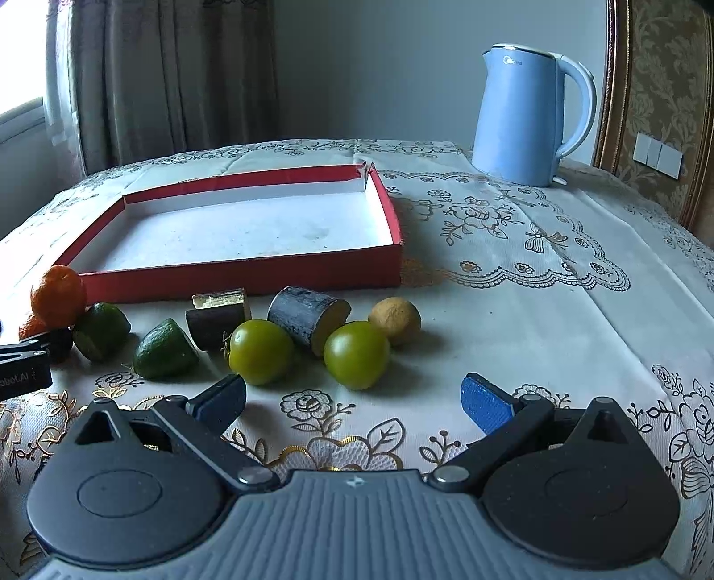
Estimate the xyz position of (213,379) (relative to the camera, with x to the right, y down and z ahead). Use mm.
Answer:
(-78, 46, 171)

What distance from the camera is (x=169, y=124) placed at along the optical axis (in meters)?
0.813

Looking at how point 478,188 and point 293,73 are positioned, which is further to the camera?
point 293,73

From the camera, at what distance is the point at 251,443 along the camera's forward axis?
134 mm

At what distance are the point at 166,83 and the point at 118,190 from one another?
54.8 centimetres

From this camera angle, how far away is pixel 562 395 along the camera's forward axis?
0.161 meters

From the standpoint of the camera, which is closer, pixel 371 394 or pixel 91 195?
pixel 371 394

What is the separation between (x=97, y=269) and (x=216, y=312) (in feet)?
0.672

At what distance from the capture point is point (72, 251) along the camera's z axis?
0.800ft

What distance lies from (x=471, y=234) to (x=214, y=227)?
0.262m

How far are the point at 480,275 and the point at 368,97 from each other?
108.8 cm

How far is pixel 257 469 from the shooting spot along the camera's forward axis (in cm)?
5.9

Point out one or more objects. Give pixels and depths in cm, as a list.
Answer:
- embroidered white tablecloth [536,277]: 25.9 cm
- tray [246,277]: 21.9 cm
- yellow lemon [395,321]: 18.7 cm
- light blue kettle [527,116]: 40.6 cm

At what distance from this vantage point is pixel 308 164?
19.50 inches

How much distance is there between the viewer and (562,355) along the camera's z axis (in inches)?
7.31

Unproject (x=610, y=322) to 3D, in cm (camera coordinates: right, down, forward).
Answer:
(20.6, 2.0, 21.0)

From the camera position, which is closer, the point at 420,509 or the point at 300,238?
the point at 420,509

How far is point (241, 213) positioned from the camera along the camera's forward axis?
34.4 cm
